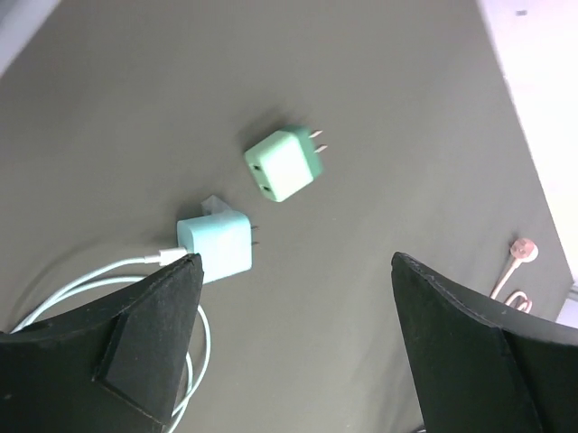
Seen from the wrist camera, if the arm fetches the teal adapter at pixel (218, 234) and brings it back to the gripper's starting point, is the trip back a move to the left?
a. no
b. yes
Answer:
a.
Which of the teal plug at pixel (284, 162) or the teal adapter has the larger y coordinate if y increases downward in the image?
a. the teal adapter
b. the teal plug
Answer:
a.
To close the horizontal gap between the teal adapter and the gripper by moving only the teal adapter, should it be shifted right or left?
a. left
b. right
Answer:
b.
